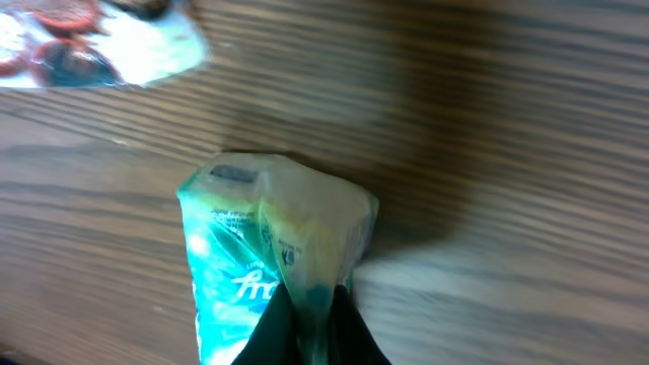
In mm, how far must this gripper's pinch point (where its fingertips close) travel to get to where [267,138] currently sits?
50

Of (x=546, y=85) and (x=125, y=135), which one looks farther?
(x=125, y=135)

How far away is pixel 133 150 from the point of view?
11.3 centimetres

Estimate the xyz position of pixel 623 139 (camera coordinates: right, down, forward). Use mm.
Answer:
(65, -9, 70)

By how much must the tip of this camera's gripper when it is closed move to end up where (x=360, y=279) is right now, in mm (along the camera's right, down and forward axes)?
(13, -3, 13)

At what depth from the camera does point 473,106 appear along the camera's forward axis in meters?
0.08

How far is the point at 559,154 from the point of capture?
0.246ft

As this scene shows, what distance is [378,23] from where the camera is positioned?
0.07m

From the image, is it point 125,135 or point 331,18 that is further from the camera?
point 125,135

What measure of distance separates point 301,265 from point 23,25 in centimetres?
8.9

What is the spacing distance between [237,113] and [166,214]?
5.4 centimetres

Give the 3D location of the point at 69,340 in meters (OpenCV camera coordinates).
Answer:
(-0.152, 0.096, 0.196)

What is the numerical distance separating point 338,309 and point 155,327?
0.13 metres

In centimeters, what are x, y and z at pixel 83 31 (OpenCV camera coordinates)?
(-5.7, -3.6, 7.8)

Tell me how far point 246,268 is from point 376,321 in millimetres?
52

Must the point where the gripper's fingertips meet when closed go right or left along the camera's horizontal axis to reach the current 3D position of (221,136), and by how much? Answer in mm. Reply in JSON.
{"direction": "left", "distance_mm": 30}

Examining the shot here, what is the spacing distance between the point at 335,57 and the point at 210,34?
35 millimetres

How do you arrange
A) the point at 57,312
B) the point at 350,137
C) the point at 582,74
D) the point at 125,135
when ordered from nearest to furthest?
1. the point at 582,74
2. the point at 350,137
3. the point at 125,135
4. the point at 57,312

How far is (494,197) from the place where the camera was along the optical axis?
0.08 meters

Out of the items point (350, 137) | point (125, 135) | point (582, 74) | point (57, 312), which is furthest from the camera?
point (57, 312)

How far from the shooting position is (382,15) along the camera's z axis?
2.88 inches

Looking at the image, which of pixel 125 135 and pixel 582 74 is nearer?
pixel 582 74

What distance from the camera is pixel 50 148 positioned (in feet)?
0.41

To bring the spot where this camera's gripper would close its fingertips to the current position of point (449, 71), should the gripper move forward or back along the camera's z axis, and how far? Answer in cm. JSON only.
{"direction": "back", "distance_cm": 2.1}

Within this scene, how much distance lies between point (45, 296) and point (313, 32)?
0.682 feet

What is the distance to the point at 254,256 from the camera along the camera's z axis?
3.50 inches

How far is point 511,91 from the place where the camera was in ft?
0.24
